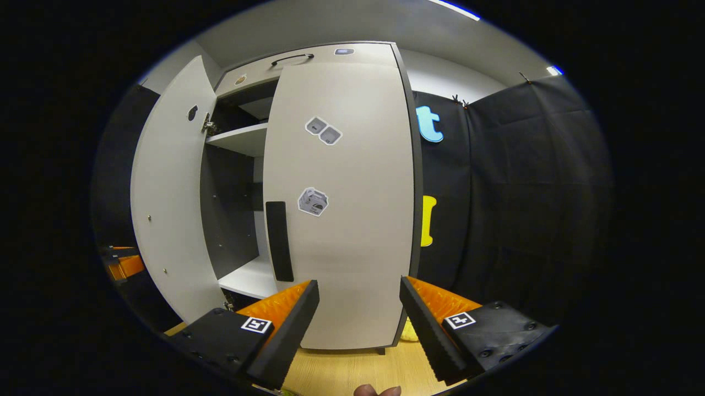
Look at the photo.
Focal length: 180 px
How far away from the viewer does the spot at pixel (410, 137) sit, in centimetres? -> 28 cm
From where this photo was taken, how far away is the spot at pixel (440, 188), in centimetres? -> 97 cm
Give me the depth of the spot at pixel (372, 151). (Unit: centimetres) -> 28 cm
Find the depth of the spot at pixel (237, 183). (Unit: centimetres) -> 51 cm
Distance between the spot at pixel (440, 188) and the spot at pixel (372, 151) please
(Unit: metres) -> 0.84 m
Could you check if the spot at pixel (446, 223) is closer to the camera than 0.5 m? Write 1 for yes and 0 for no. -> 0
